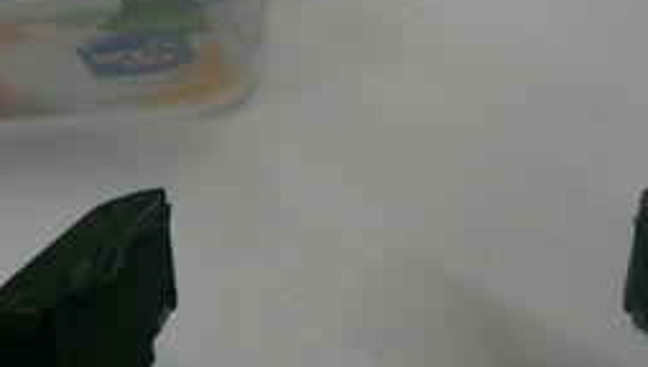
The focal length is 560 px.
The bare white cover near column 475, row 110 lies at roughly 0.17 m from the camera.
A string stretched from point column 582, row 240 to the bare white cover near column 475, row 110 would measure 0.05 m.
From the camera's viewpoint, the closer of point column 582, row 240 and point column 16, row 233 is point column 582, row 240.
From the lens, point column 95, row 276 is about 0.07 m away.
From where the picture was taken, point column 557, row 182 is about 0.15 m away.
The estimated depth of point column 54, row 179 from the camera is 0.18 m.
